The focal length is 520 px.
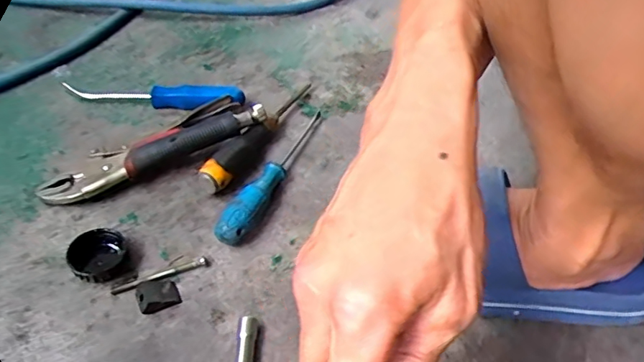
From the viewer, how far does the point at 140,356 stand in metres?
0.377

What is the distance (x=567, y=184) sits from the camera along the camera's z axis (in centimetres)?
31.7

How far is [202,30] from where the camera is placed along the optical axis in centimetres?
69.7

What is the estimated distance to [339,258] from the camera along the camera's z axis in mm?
205

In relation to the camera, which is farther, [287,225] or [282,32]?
[282,32]

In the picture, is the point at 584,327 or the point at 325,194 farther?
the point at 325,194

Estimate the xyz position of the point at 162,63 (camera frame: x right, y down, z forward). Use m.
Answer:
(-0.192, -0.142, 0.627)

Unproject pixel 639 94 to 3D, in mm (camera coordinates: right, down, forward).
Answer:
(115, -31, 188)

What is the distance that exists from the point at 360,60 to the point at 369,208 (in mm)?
488

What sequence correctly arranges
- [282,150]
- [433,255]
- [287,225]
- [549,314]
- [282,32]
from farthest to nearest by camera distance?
[282,32], [282,150], [287,225], [549,314], [433,255]

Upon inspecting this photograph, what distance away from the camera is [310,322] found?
21.6cm

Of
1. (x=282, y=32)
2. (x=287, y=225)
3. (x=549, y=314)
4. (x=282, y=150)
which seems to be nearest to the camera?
(x=549, y=314)

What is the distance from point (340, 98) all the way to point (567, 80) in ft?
1.350

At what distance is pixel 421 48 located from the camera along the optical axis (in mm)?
250

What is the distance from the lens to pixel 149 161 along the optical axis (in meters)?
0.476

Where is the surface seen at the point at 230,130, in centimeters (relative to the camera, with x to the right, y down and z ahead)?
(-9.0, -5.0, 51.0)

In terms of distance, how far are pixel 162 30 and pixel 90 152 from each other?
9.72 inches

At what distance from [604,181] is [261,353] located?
0.850ft

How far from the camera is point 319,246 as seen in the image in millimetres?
215

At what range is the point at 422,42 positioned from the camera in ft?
0.824

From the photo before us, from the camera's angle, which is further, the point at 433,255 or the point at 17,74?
the point at 17,74

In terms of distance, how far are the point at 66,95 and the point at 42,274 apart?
9.19 inches

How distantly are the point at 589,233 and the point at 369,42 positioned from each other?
443 mm
